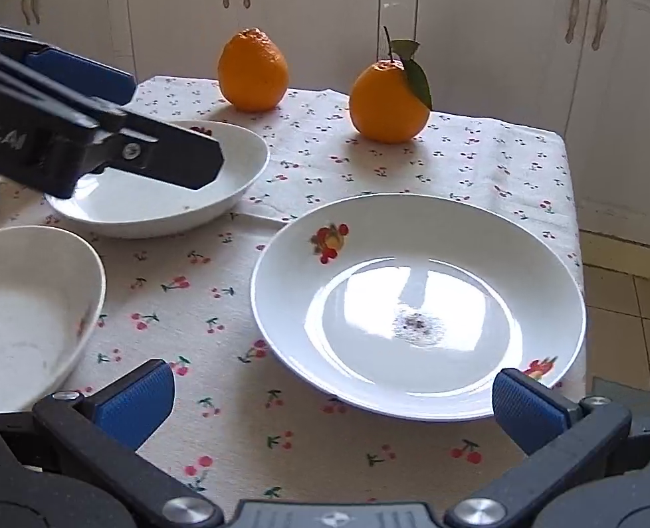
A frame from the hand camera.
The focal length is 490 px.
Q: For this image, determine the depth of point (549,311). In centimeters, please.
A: 25.6cm
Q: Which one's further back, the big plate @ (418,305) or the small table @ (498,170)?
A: The small table
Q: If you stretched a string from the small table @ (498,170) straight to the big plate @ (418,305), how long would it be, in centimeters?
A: 21.5cm
